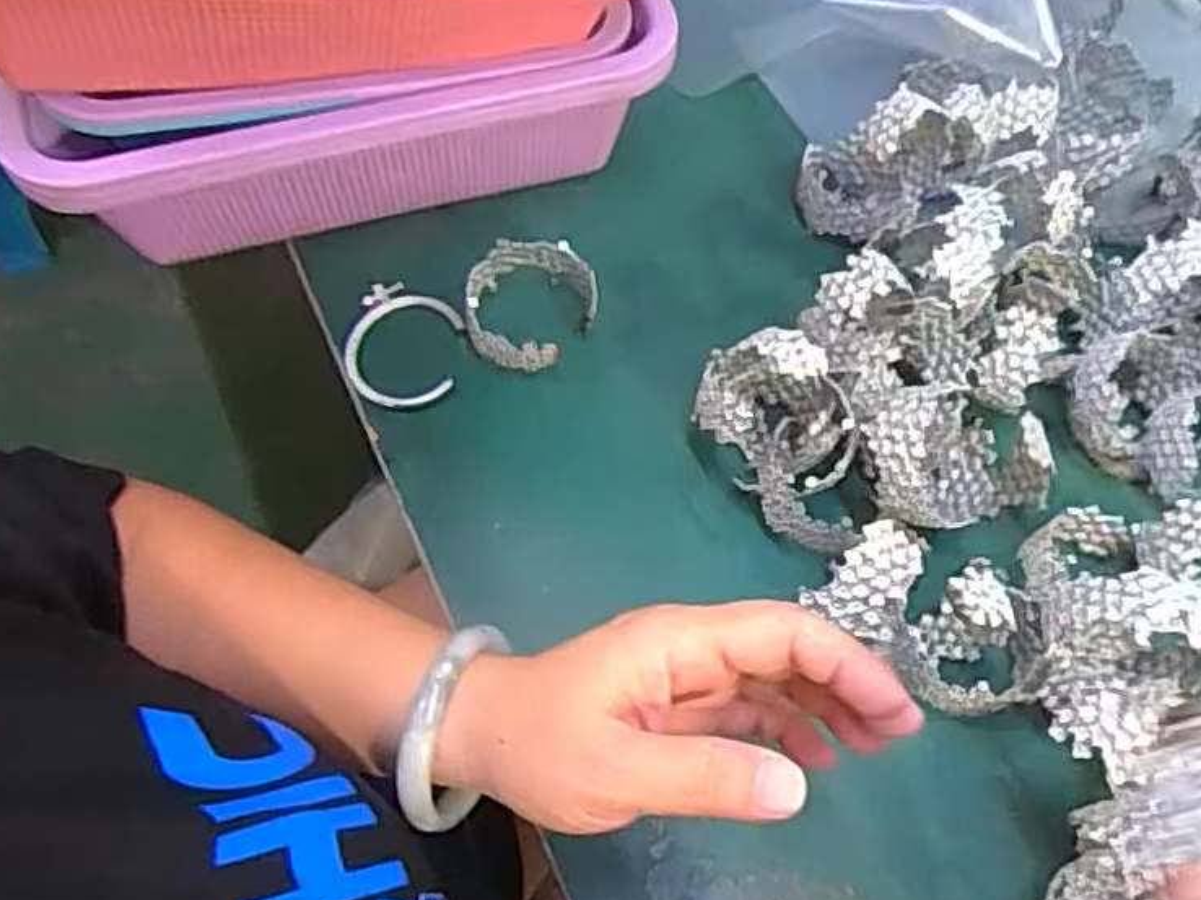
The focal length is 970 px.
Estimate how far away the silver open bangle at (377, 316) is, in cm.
46.9
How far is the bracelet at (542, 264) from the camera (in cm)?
46.9
